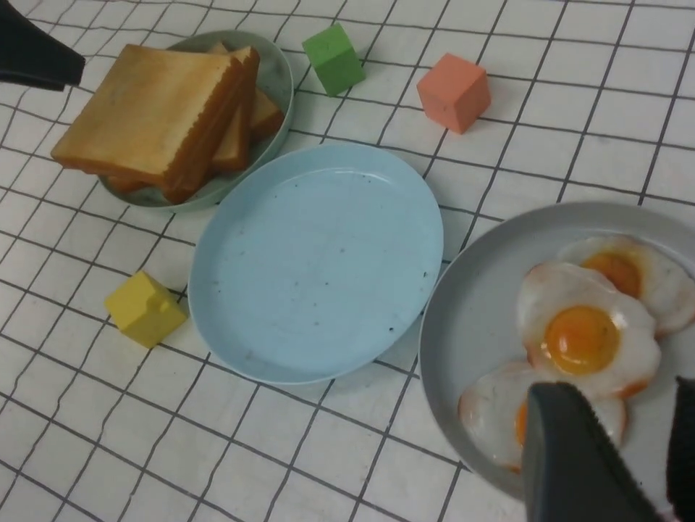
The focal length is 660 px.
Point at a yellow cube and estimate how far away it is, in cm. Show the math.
Position in the image: (146, 312)
Endpoints: (122, 284), (165, 336)
Size in the image = sqrt((165 - 122)**2 + (336 - 284)**2) = 67 px
Physical size ~ 4.7 cm
Depth = focal length * physical size / size in the image = 660 * 4.7 / 67 = 46.3 cm
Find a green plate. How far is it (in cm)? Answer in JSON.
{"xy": [275, 75], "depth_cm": 55.8}
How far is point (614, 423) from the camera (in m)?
0.35
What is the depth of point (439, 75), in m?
0.47
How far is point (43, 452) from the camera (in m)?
0.47
